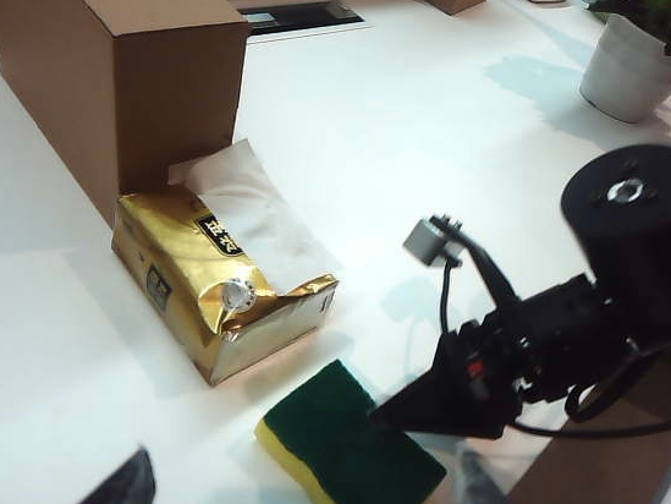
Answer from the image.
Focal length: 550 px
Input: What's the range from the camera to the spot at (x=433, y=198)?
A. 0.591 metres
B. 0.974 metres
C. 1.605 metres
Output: A
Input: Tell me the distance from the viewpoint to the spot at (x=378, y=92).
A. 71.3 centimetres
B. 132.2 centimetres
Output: A
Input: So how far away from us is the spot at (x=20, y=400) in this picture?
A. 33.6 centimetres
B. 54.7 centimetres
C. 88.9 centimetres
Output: A
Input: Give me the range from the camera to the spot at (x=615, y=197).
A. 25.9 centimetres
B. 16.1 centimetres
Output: A
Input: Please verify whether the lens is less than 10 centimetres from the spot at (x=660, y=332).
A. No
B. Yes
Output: A
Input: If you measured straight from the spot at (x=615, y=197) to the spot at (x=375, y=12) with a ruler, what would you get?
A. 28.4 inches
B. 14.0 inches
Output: A
